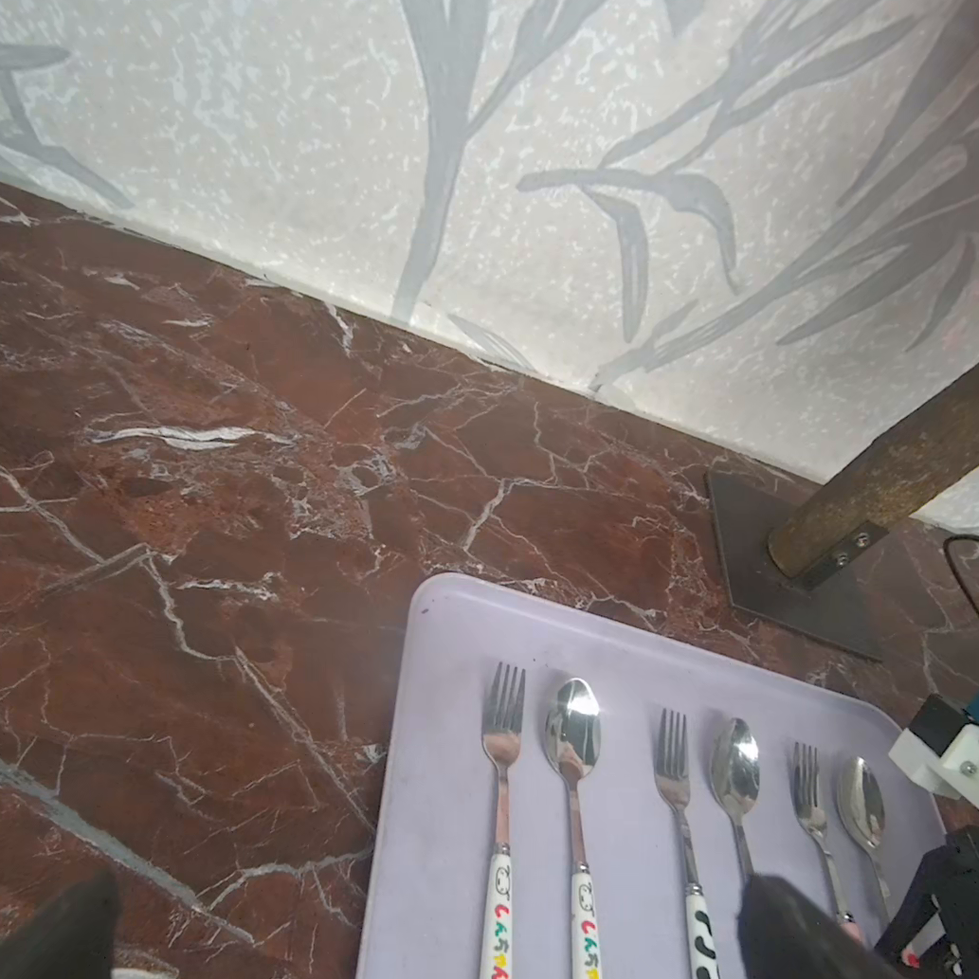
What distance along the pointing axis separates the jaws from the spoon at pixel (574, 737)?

21.8 cm

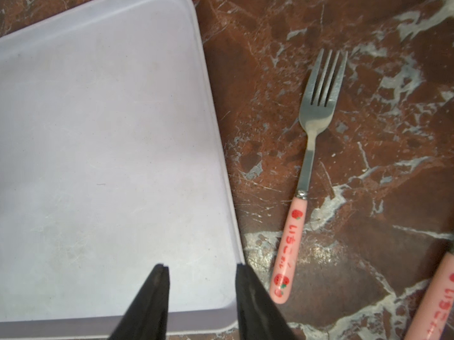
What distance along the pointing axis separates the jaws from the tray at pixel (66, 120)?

13.1 cm

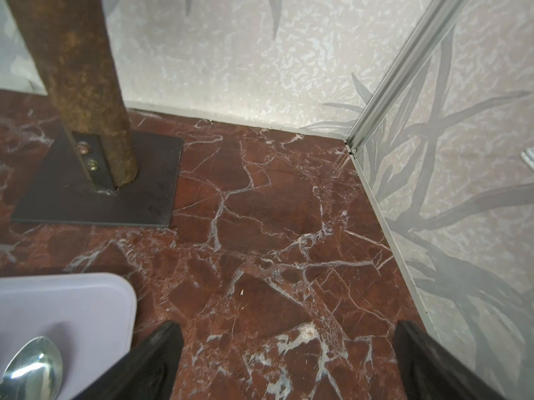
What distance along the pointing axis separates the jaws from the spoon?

3.5 cm

